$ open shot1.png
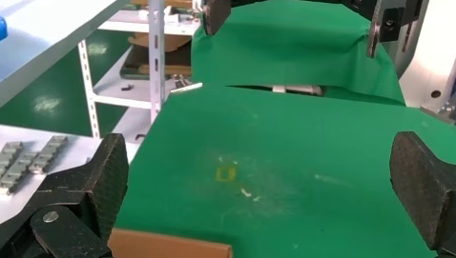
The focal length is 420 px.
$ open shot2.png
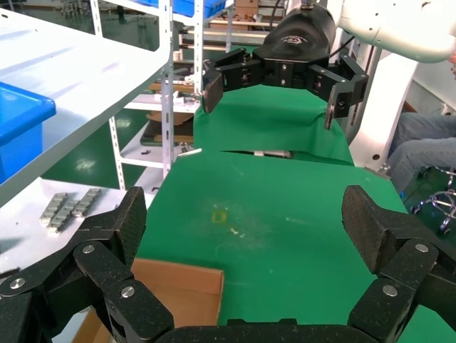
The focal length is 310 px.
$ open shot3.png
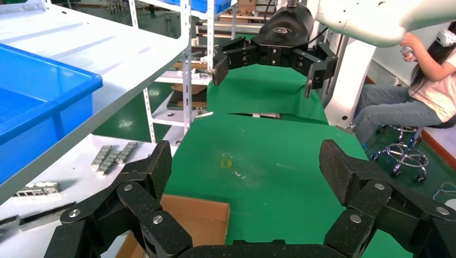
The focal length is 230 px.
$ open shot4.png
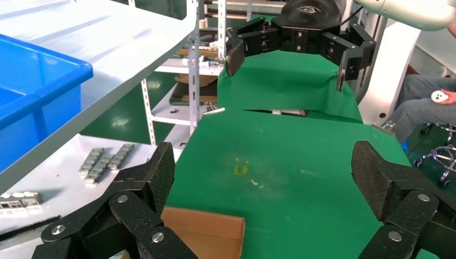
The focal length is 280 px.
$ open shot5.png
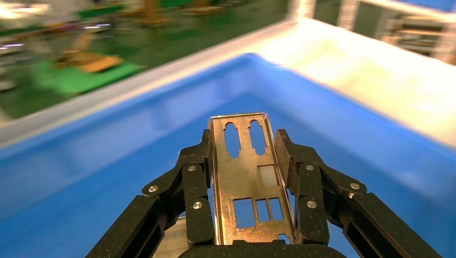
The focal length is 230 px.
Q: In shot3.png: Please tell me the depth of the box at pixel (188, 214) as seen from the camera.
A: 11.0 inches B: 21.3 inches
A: B
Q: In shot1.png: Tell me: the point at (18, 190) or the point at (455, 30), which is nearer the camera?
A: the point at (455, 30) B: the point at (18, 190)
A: B
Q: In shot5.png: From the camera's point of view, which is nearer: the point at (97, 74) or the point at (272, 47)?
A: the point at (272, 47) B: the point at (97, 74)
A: A
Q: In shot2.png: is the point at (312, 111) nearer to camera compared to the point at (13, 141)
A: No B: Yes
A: A
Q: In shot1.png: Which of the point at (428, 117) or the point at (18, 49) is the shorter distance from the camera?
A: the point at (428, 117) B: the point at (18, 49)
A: B
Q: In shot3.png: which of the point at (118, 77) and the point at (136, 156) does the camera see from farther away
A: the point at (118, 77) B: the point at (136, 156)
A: B
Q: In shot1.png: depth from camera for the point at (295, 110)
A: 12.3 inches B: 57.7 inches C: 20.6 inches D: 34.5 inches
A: D
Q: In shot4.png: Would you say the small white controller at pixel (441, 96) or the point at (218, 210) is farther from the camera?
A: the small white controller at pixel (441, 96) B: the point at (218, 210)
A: A
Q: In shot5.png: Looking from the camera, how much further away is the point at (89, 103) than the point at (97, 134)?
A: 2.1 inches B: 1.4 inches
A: A
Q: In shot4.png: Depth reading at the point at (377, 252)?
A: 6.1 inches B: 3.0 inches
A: B
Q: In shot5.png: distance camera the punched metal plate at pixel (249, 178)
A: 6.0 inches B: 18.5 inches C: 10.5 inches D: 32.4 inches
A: A
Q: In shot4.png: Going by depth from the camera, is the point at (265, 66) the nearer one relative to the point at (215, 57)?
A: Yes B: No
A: A
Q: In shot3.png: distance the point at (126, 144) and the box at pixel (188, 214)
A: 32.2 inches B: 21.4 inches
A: B
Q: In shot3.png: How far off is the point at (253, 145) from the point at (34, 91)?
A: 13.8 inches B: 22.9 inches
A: B
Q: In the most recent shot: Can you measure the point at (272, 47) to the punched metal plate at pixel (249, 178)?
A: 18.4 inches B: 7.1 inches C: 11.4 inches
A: A
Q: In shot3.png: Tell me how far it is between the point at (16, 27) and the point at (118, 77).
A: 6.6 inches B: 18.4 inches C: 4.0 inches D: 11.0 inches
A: D
